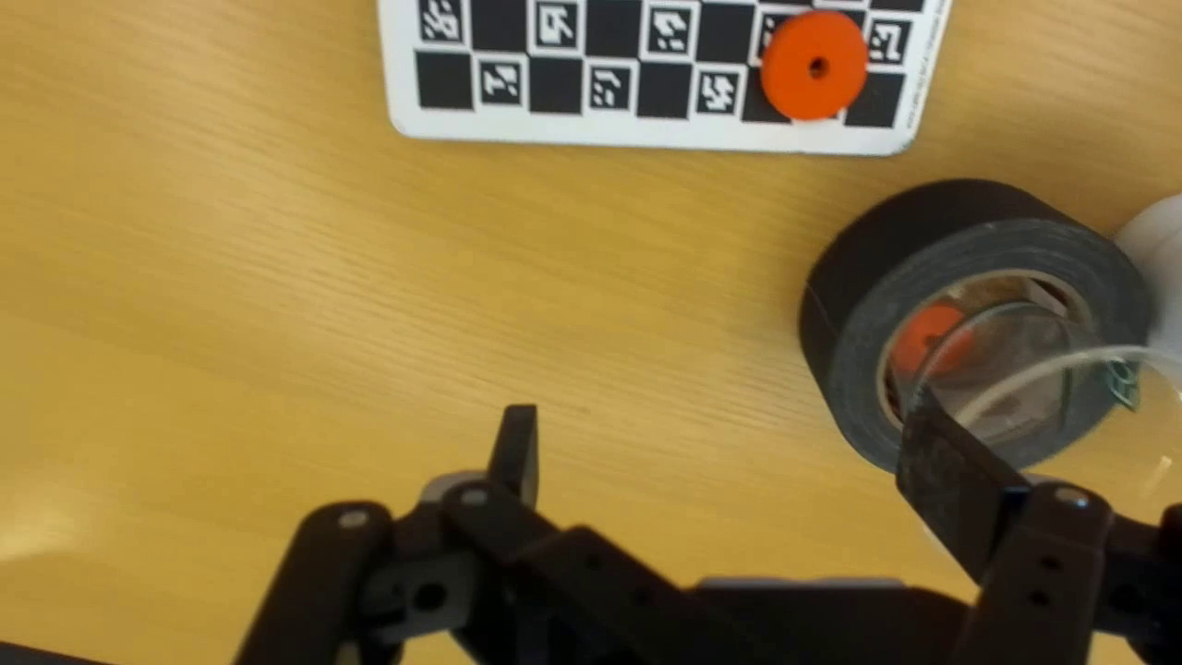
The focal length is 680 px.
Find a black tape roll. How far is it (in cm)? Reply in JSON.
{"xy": [962, 229], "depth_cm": 23.9}
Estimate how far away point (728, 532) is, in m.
0.38
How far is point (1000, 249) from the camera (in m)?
0.24
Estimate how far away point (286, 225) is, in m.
0.29
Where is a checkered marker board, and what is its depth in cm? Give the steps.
Location: (597, 72)
Edge pixels: (386, 77), (931, 77)
Span in the image = 931 - 386 = 545 px
Real span ~ 19.9 cm
Depth = focal length * real span / span in the image = 680 * 19.9 / 545 = 24.8 cm
